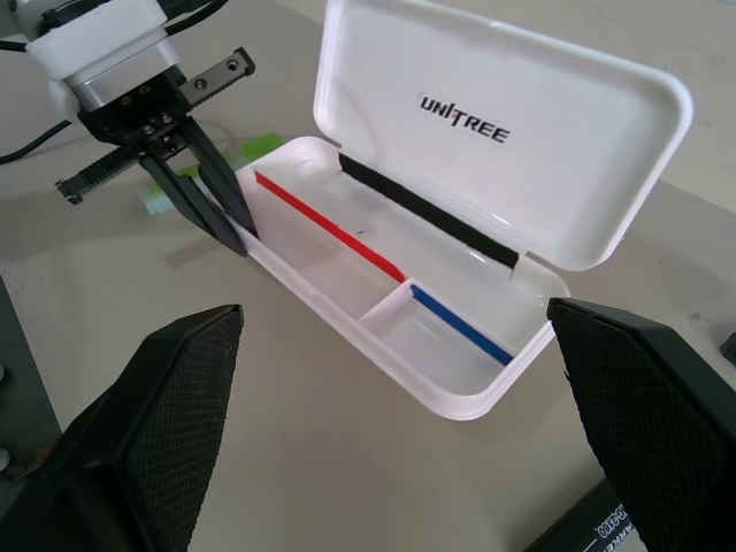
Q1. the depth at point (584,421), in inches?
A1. 3.4

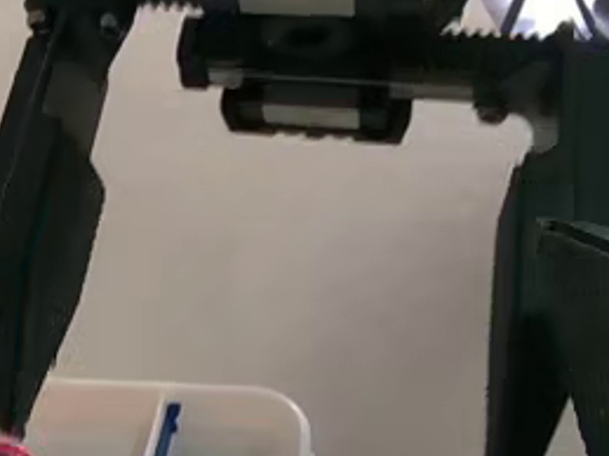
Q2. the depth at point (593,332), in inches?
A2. 3.8

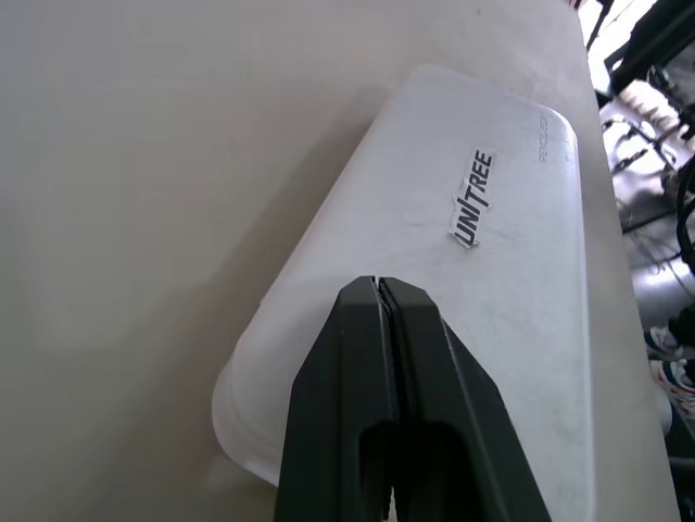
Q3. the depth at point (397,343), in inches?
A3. 2.8

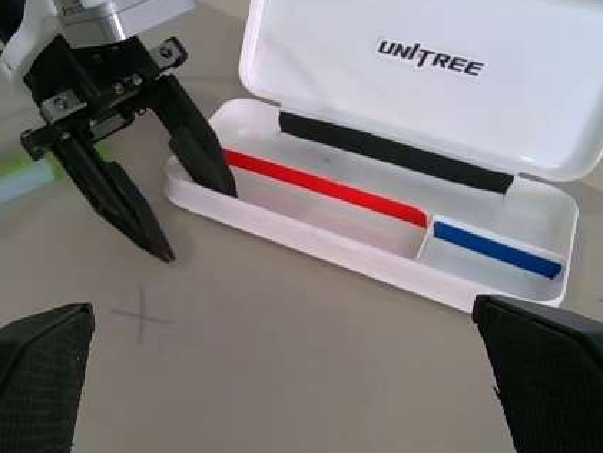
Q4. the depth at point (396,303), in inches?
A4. 10.6

